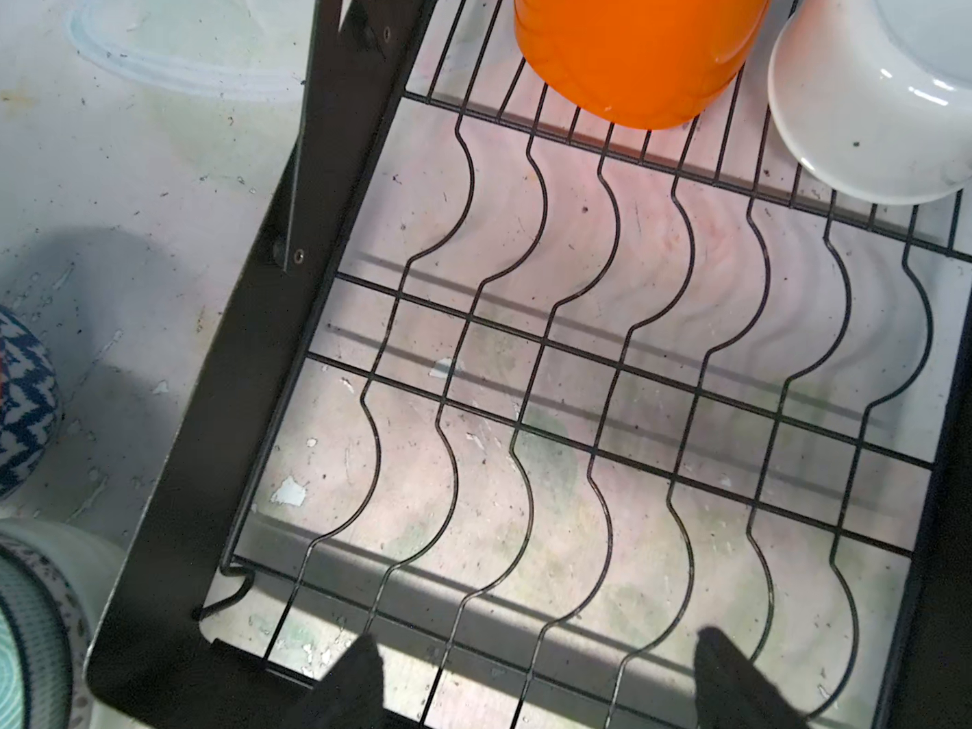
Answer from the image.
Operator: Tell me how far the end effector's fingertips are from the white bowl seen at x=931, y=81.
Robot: 21.4 cm.
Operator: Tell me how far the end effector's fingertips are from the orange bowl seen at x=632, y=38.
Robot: 20.5 cm.
